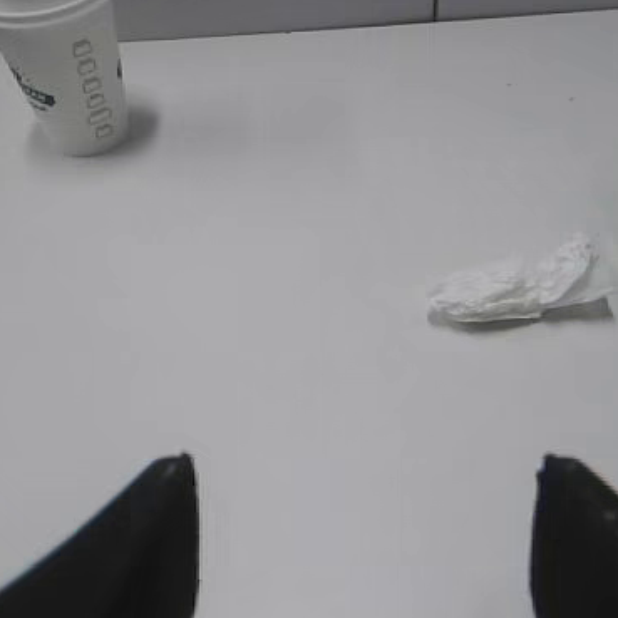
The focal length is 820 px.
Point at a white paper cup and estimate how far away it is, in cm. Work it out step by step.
Position in the image: (51, 47)
Endpoints: (14, 76), (113, 16)
Size in the image = √((113 − 14)² + (76 − 16)²) = 116 px
Real size ≈ 7.5 cm
Depth = focal length × real size / size in the image = 820 × 7.5 / 116 = 53.0 cm
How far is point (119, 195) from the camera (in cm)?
55.4
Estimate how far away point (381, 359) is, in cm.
44.8
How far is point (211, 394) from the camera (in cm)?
43.5
